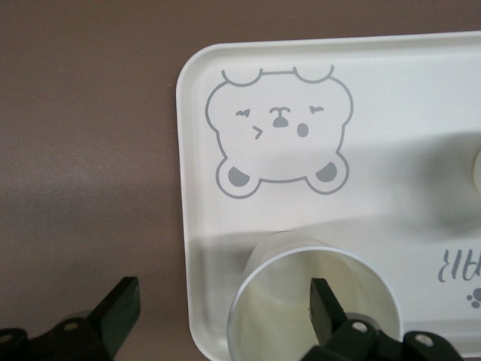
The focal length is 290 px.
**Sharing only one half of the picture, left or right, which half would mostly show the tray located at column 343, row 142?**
right

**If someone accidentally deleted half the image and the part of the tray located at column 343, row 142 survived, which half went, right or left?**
left

